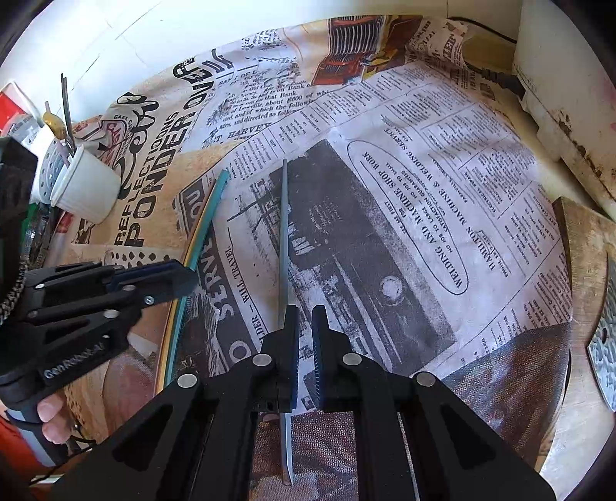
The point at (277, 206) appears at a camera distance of 0.166 m.
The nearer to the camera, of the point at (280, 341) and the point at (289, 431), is the point at (280, 341).
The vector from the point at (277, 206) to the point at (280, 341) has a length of 0.103 m.
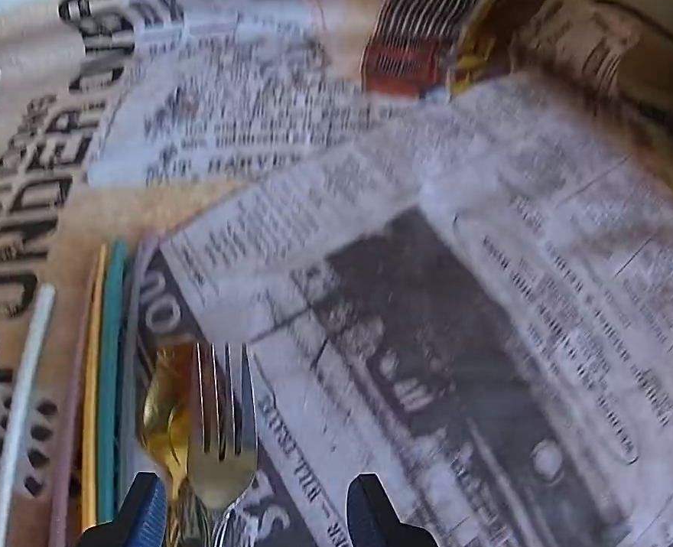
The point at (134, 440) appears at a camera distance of 0.156 m.
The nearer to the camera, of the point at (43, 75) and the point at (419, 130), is the point at (419, 130).
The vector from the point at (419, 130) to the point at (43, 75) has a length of 0.278 m.
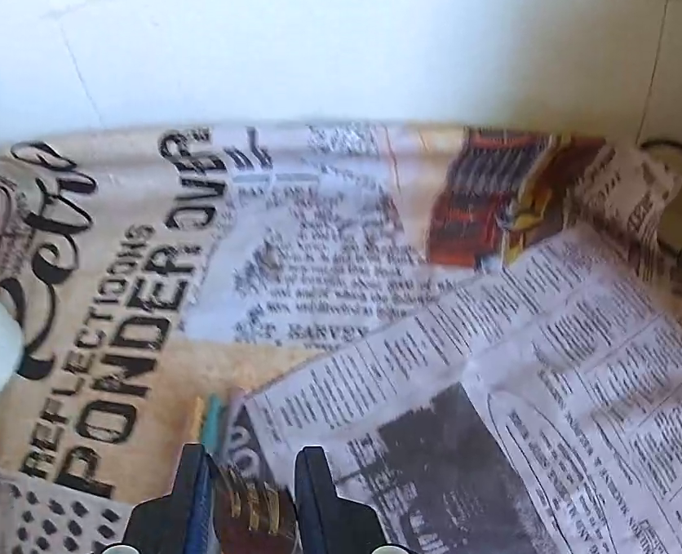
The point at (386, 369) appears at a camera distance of 0.280 m.
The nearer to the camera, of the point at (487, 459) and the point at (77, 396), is the point at (487, 459).
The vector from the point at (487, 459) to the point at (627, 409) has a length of 0.094 m.
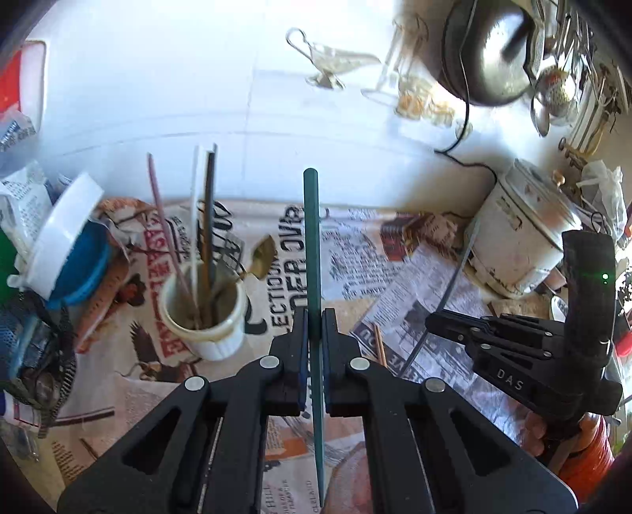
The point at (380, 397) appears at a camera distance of 0.063 m.
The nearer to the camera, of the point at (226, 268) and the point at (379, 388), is the point at (379, 388).
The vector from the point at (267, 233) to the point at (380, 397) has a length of 0.380 m.
